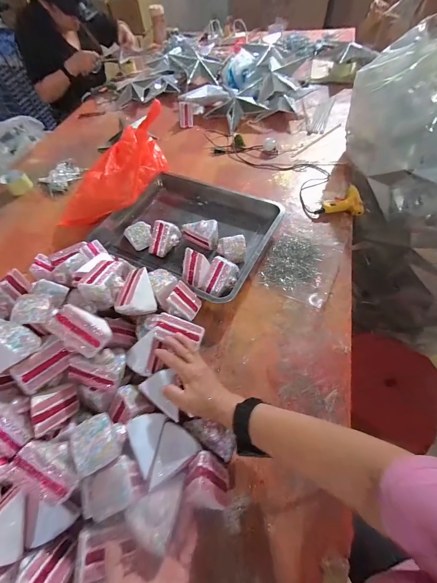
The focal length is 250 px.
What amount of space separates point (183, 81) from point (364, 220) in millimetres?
1171

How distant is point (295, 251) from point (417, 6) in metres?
1.904

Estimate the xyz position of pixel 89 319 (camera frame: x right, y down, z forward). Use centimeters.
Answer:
(-22.0, 4.8, 43.0)

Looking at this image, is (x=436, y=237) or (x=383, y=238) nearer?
(x=436, y=237)

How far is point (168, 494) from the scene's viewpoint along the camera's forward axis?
0.357m

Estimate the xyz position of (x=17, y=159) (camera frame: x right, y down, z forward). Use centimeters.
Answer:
(-87.4, -57.3, 109.7)

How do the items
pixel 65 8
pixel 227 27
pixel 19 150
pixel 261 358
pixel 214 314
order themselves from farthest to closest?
pixel 227 27 → pixel 65 8 → pixel 19 150 → pixel 214 314 → pixel 261 358

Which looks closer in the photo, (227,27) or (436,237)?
(436,237)

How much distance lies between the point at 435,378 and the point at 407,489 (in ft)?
2.659

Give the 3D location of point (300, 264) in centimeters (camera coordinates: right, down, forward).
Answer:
(20.3, -6.7, 62.4)

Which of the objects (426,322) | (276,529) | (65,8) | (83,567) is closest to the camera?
(83,567)

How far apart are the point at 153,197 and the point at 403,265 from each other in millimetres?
862

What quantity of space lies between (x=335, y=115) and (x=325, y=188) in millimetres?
516

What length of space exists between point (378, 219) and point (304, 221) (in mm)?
297

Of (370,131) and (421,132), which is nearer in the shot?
(421,132)

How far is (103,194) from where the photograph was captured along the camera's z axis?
0.697 metres

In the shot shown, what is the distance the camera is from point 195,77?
127.6 cm

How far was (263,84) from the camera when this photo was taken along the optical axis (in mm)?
1106

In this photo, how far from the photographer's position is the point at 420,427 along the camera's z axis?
0.858m

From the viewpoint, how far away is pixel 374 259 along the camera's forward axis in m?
0.951

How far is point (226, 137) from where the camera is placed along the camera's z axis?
1002 millimetres

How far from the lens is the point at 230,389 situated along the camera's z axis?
484 mm

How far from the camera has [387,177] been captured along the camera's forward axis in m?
0.738
